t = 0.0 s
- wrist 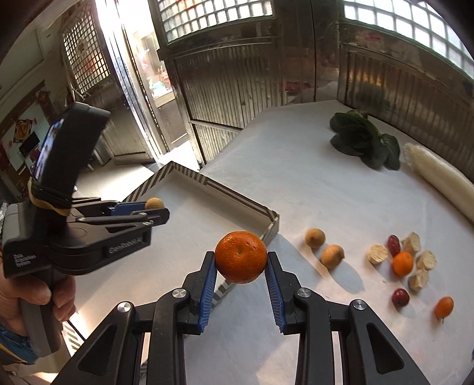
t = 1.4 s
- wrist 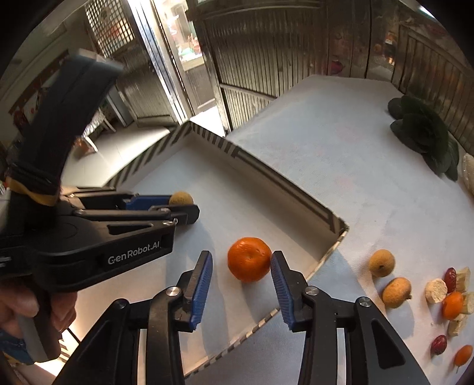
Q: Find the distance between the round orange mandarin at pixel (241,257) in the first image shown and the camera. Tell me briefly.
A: About 10.1cm from the camera.
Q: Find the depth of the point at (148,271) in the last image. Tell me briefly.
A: 16.0cm.
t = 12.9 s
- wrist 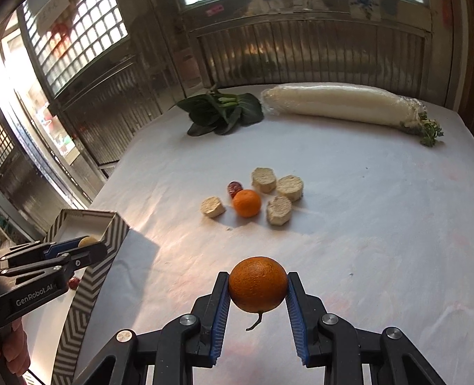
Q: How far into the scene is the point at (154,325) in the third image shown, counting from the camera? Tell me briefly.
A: 18.1cm, roughly.
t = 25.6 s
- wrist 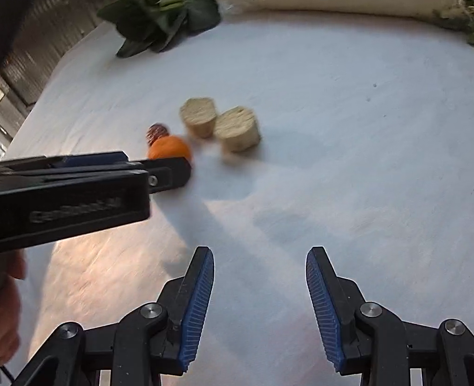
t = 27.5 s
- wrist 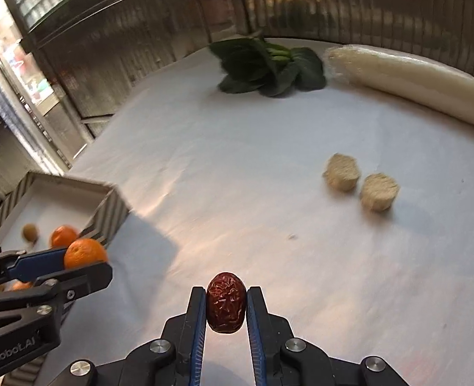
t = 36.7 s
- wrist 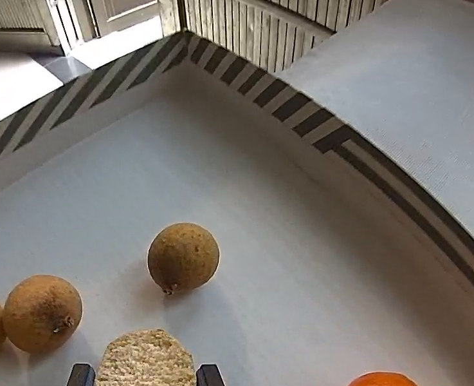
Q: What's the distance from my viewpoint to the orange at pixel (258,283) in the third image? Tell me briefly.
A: Around 9.7cm.
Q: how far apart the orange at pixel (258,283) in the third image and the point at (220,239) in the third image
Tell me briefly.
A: Approximately 14.3cm.
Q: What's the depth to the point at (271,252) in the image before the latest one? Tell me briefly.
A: I'd say 19.3cm.
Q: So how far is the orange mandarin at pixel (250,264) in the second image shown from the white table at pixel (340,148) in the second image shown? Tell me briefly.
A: approx 18.5cm
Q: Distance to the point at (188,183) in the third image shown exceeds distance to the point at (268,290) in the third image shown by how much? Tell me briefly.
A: About 22.7cm.
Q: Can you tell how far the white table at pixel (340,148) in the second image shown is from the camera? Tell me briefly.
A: Close to 19.7cm.
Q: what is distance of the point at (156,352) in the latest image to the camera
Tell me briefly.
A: Estimated at 11.0cm.
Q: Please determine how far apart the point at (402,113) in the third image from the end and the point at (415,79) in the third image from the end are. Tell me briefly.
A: 4.7cm
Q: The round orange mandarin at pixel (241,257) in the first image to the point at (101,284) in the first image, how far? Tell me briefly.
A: About 25.9cm.
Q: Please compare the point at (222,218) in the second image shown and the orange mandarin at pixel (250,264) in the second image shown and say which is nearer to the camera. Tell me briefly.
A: The orange mandarin at pixel (250,264) in the second image shown, it seems.
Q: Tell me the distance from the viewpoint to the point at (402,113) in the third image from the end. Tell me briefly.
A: Depth: 18.2cm.
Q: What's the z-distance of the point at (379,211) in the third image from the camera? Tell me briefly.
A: The camera is 20.6cm from the point at (379,211) in the third image.
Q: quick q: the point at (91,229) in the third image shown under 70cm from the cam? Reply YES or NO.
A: YES
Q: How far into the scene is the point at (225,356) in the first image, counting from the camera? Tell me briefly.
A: The point at (225,356) in the first image sits about 13.9cm away.
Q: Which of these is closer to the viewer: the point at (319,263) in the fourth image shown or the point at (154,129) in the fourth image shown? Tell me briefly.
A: Looks like the point at (319,263) in the fourth image shown.
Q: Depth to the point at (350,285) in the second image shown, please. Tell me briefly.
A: Its depth is about 12.4cm.
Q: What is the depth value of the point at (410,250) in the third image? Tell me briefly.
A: Looks like 16.3cm.
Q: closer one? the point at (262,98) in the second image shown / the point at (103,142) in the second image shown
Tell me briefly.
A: The point at (262,98) in the second image shown is the nearer one.
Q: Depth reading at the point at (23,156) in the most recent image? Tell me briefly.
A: Roughly 16.6cm from the viewpoint.
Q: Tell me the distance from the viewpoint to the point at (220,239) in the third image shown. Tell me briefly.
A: I'd estimate 23.8cm.
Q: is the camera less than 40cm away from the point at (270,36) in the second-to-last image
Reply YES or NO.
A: NO
